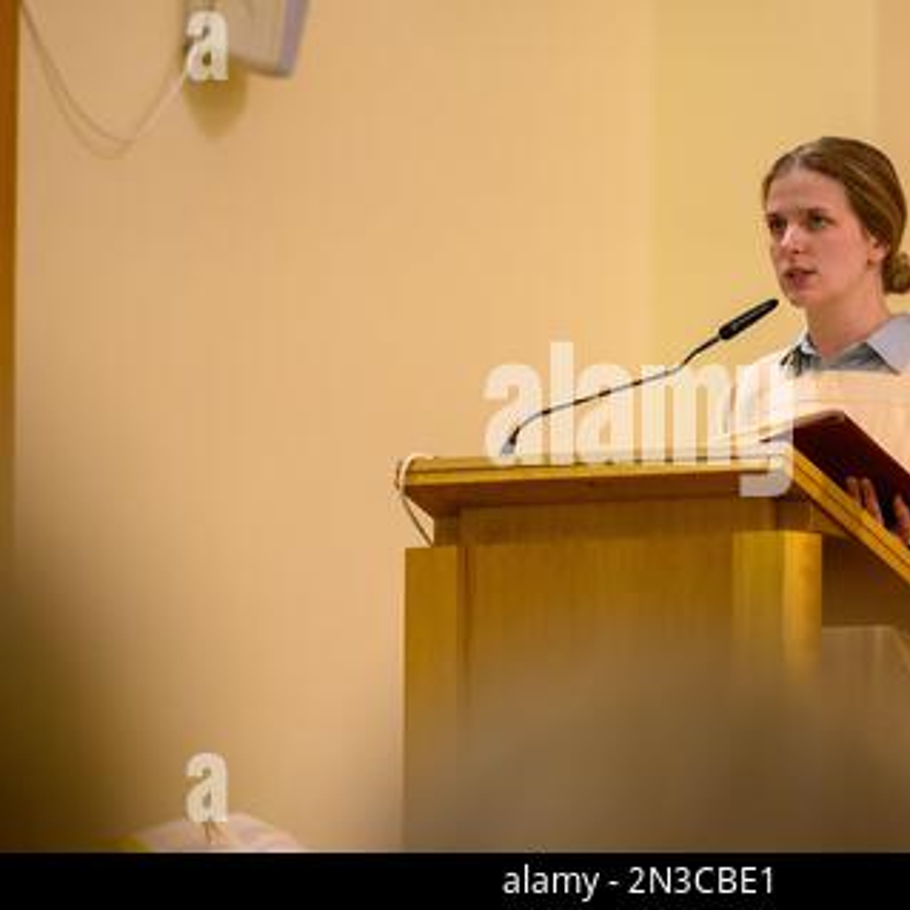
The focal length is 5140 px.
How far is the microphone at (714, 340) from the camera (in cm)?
705.0
